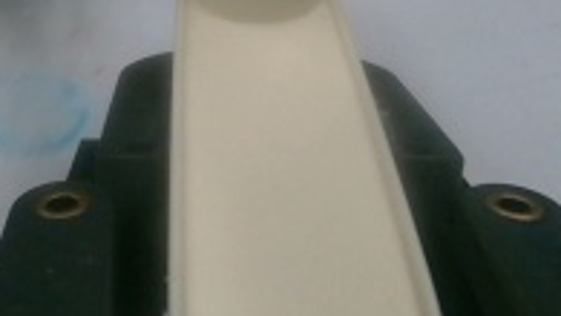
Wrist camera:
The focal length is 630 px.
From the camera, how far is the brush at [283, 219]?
7.7 centimeters
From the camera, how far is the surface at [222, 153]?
8.3 centimeters
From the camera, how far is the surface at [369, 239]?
7.6 centimeters
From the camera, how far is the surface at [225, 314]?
7.0 centimeters
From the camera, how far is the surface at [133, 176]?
8.0 centimeters
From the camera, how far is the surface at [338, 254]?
7.5 centimeters
